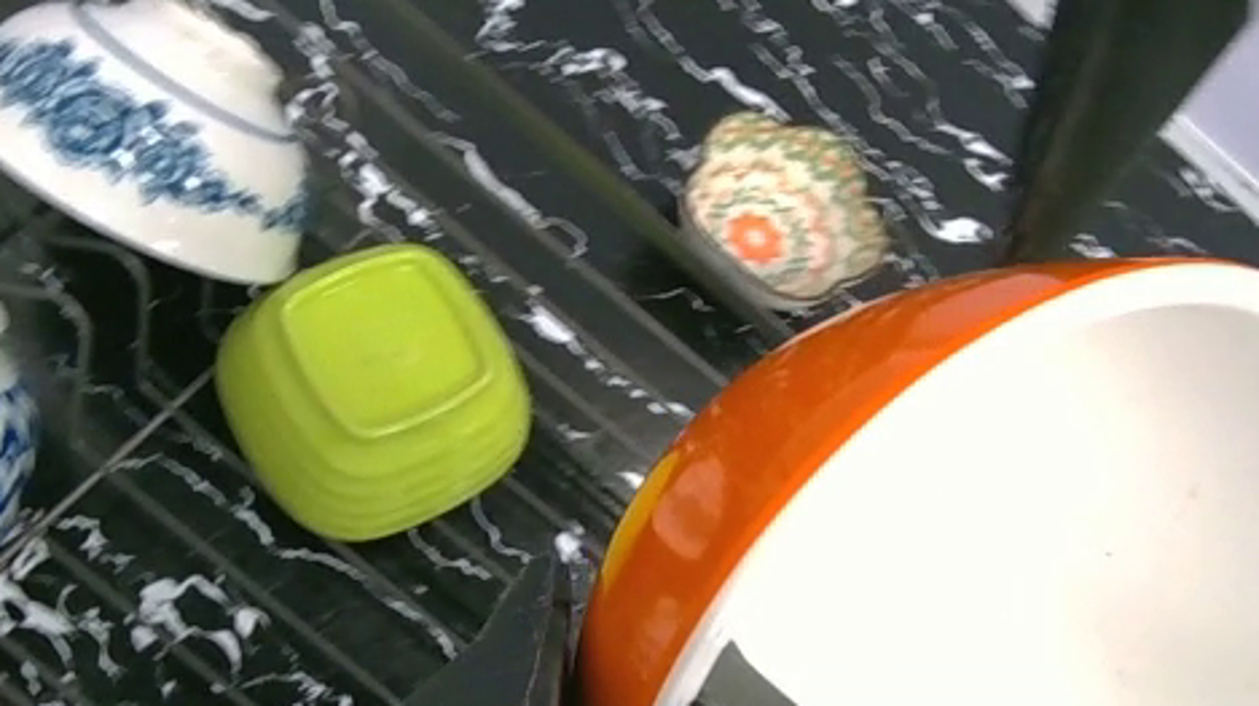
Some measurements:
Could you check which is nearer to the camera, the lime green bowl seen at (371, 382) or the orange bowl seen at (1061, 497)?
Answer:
orange bowl
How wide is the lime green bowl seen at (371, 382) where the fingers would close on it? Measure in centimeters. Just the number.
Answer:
9.7
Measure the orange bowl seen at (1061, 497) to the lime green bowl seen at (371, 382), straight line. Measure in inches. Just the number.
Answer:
9.6
